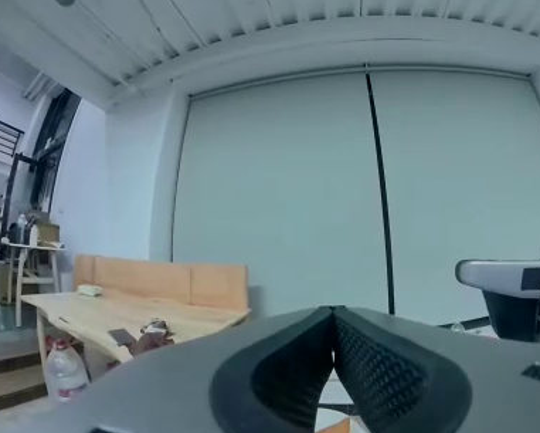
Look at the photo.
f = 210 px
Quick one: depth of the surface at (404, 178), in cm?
~126.5 centimetres.

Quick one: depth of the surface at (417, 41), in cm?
~111.2 centimetres.

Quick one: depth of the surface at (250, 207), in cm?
~166.3 centimetres.

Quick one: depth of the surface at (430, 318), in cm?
~109.2 centimetres.

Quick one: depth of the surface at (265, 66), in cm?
~167.4 centimetres.

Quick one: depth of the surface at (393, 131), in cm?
~132.8 centimetres.

